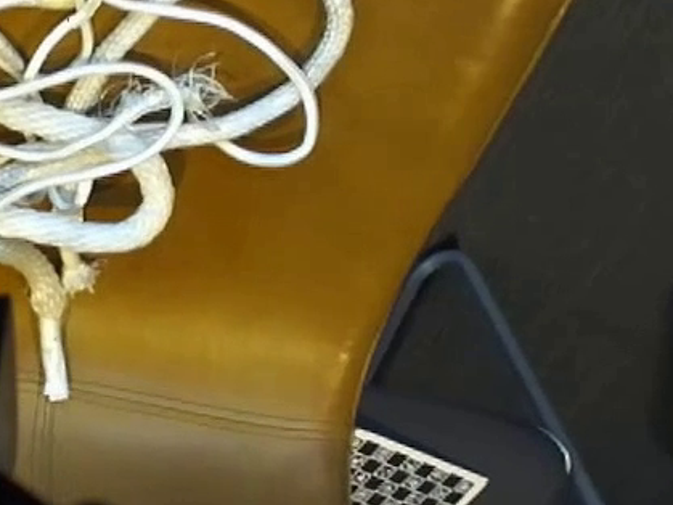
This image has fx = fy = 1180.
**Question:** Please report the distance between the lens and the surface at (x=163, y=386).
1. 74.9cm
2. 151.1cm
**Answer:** 1.

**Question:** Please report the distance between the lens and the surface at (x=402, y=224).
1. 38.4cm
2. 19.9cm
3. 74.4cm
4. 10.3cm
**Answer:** 3.

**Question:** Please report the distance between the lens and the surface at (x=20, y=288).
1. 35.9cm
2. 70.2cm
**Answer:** 2.

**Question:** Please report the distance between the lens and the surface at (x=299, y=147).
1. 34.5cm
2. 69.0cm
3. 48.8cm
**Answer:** 2.

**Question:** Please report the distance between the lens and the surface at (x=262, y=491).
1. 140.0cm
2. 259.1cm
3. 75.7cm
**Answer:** 3.

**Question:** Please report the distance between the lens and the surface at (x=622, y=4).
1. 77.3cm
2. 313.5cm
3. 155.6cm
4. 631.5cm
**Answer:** 3.

